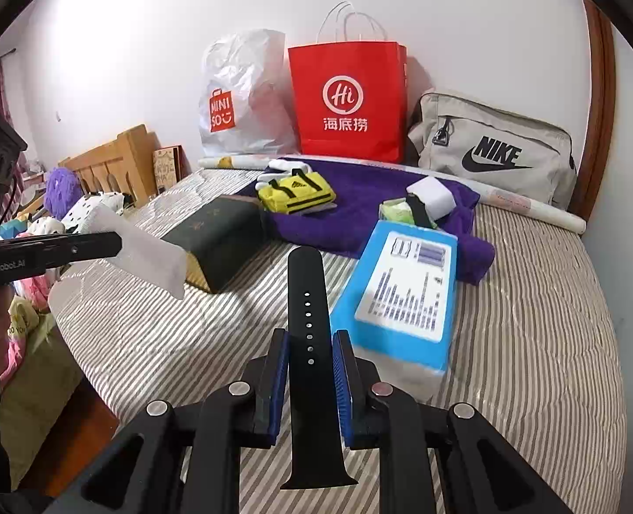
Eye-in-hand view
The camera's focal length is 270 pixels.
Query: If I'm looking through this camera, how far away is the grey Nike bag @ x=494, y=151?
Result: 0.385 m
Query: In three-dimensional space, how far apart are the red paper bag @ x=349, y=103 and the striped bed @ x=524, y=321?
Result: 0.487 m
Query: So how far away from us is the spot at pixel x=127, y=155 in this picture?
Result: 0.842 m
Query: Quick one: the white Miniso bag @ x=240, y=103 nearer the lens than the rolled paper tube @ x=533, y=210? Reply YES or NO.
Result: NO
Query: Less than 0.21 m from the camera: is that where the purple towel @ x=362, y=199 is? Reply YES or NO.
Result: NO
